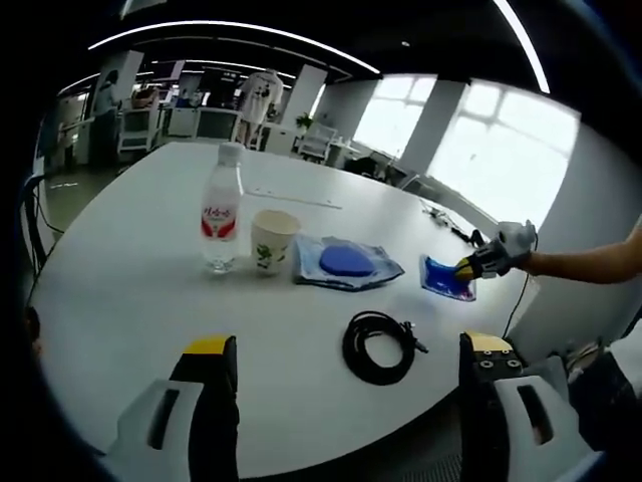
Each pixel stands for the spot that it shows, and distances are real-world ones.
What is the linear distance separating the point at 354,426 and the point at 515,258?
0.39m

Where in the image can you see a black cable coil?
(377, 345)

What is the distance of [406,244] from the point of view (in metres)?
0.62

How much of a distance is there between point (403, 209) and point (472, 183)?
1.84 meters

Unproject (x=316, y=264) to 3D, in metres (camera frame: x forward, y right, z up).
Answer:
(0.359, -0.043, -0.029)

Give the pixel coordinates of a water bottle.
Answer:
[221,206]

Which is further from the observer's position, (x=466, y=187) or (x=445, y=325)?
(x=466, y=187)

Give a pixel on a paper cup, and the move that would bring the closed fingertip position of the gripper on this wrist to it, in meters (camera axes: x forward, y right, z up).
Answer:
[272,241], offset (0.145, -0.089, 0.059)

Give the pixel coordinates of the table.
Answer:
(120, 291)

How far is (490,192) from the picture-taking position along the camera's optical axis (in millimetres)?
1961

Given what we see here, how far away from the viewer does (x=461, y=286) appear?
38.6 centimetres

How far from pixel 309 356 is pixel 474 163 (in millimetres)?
2782

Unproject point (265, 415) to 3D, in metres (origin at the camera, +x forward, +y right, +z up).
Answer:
(0.143, -0.072, -0.157)

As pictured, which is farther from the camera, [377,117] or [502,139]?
[377,117]

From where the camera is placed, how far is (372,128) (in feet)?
12.00

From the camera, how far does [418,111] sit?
2.76 m

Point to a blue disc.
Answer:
(346, 264)

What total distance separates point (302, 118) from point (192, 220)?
11.547 feet

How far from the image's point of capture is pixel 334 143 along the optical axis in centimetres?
313.8

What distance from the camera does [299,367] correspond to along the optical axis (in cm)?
20.5

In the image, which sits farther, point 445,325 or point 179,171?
point 179,171

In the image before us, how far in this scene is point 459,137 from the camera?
224.4cm
